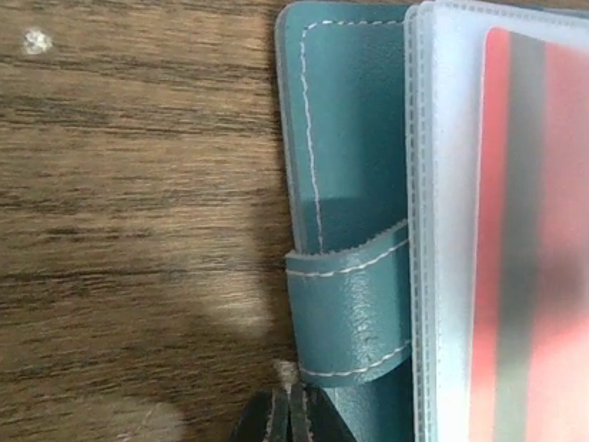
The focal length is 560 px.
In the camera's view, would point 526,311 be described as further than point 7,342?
Yes

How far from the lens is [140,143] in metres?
0.085

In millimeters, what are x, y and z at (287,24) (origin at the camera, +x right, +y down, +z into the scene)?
(-1, -32, 90)

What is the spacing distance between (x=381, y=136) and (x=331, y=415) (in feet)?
0.152

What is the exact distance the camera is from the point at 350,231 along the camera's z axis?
0.313ft

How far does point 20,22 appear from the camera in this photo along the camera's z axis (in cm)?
7.6

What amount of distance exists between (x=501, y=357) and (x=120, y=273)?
6.5 cm

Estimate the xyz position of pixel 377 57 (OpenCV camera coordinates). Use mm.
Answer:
(14, -28, 95)

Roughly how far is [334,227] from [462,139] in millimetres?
25

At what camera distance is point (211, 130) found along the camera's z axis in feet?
0.294

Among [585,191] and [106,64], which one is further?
[585,191]

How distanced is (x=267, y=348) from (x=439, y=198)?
39 millimetres

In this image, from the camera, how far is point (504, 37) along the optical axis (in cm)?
9.0

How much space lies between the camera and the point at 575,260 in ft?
0.351

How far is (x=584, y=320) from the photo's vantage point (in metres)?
0.110

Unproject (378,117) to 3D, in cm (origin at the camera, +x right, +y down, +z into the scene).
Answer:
(1.4, -1.8, 9.6)

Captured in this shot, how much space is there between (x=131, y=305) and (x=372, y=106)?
5.1 cm

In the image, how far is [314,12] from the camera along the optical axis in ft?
0.298

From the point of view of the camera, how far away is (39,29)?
7.7cm

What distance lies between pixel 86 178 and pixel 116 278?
16 millimetres
